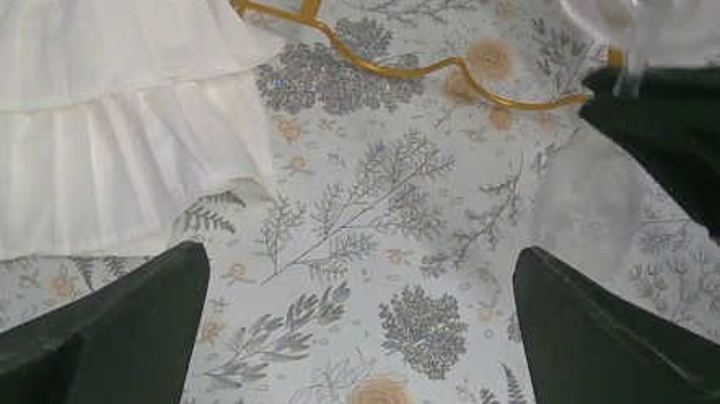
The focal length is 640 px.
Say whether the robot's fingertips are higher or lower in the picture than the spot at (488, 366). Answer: higher
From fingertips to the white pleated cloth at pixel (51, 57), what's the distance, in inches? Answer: 13.2
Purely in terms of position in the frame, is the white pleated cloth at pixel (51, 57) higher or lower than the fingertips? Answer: higher
